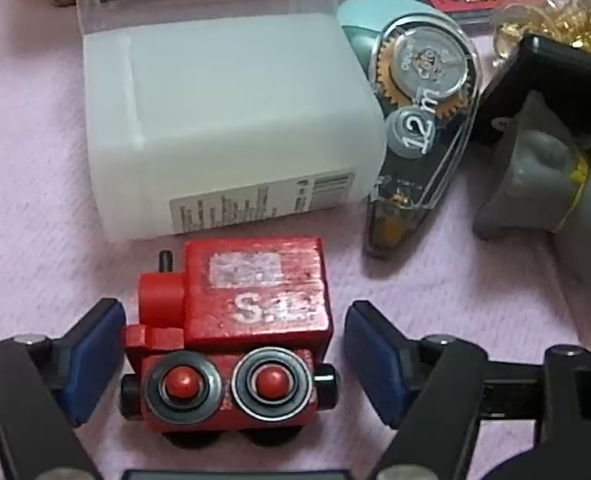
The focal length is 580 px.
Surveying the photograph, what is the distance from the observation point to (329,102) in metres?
0.158

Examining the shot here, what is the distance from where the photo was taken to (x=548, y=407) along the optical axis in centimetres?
8.1

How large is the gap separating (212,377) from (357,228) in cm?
7.9

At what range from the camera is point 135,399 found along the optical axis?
0.129 meters

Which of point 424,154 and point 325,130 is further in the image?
point 424,154

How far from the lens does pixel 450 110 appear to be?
18.5 centimetres

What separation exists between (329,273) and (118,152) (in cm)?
7.3

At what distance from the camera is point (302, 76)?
6.37 inches

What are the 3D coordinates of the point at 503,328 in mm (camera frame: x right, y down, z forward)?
(65, 29, 173)

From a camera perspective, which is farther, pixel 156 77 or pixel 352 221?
pixel 352 221

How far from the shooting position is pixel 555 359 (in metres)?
0.094

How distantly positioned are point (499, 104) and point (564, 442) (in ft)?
0.437

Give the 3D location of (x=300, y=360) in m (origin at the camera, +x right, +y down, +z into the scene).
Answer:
(0.001, 0.027, 0.129)

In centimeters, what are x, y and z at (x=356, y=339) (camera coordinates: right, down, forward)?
(1.4, 2.3, 13.5)

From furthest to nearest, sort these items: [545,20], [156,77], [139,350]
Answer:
[545,20], [156,77], [139,350]

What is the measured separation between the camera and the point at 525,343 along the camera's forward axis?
17.1cm

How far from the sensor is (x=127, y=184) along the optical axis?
0.477ft

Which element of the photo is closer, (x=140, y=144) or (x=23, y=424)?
(x=23, y=424)

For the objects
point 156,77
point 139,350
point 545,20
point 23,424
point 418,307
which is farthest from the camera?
point 545,20

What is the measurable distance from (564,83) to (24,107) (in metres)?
0.184

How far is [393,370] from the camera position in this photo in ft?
0.362

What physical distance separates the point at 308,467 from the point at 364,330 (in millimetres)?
47

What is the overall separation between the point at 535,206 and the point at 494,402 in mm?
80
